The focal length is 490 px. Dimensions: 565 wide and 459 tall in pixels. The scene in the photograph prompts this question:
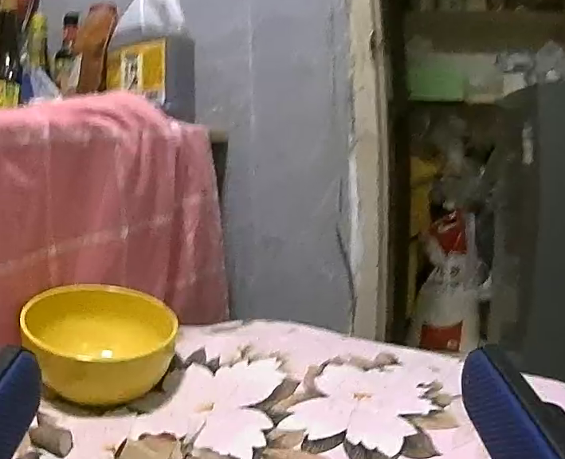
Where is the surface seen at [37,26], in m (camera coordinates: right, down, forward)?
(-0.469, -0.393, 0.804)

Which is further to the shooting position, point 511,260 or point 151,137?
point 511,260

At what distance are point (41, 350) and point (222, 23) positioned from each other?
0.618 m

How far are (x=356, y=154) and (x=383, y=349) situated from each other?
390mm

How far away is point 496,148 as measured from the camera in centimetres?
140.8

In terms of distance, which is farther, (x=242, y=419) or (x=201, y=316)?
(x=201, y=316)

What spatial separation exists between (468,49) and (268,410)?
6.205 ft

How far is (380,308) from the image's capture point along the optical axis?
2.592 ft

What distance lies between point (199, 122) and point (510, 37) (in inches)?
62.18

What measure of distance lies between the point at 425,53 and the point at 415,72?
0.606 ft

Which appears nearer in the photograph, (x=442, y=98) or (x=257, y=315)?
(x=257, y=315)

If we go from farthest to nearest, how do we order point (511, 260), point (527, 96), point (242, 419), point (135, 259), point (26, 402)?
1. point (511, 260)
2. point (527, 96)
3. point (135, 259)
4. point (242, 419)
5. point (26, 402)

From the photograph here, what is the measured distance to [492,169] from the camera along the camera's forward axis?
1.476 metres

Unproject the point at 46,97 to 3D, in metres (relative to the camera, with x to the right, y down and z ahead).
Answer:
(-0.375, -0.211, 0.698)

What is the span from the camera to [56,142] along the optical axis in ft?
1.347

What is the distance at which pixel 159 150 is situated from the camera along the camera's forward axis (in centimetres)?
56.6

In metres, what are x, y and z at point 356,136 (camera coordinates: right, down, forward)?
(0.115, -0.141, 0.737)

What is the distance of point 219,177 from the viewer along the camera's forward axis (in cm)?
80.1

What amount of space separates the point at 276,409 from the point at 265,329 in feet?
0.471

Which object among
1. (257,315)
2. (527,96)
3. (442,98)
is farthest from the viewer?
(442,98)

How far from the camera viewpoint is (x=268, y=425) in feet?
1.095

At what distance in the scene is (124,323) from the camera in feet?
1.475

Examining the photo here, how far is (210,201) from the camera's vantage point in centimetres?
69.2
